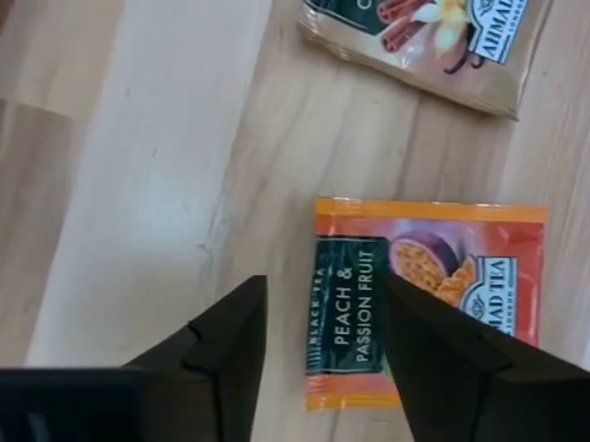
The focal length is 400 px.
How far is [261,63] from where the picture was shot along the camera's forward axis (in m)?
0.125

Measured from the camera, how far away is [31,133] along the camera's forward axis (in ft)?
0.392

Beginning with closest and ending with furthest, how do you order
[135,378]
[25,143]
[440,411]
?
[135,378], [440,411], [25,143]

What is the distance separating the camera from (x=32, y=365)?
0.392 feet

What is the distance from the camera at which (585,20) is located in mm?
134

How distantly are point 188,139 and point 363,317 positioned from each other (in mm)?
77

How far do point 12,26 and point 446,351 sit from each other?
0.147 metres

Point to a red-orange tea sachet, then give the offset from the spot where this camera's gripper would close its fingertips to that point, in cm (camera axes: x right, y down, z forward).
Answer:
(419, 258), offset (3.1, -0.8, 1.6)

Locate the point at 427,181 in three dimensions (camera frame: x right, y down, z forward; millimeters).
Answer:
(43, -13, 130)

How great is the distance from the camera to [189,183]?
123 mm

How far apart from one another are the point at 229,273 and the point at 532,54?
4.80 inches

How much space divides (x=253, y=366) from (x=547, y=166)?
0.116 metres

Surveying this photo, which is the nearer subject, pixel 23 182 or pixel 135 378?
pixel 135 378

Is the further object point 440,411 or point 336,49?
point 336,49

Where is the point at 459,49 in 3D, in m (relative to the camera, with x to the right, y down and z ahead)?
(0.051, -0.054, 0.126)

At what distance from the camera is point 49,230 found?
0.393 ft

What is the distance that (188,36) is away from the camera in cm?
12.3

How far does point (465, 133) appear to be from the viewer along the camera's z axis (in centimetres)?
13.1
